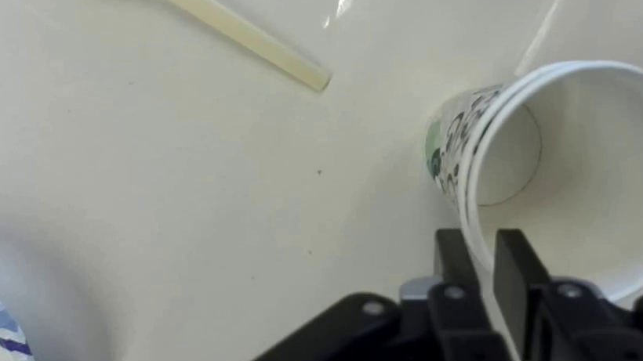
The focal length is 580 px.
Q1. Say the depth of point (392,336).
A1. 116 millimeters

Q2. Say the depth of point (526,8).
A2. 302 millimeters

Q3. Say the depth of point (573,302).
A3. 118 millimeters

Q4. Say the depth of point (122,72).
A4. 294 millimeters

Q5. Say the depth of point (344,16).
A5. 296 millimeters

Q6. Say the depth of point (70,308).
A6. 317 millimeters

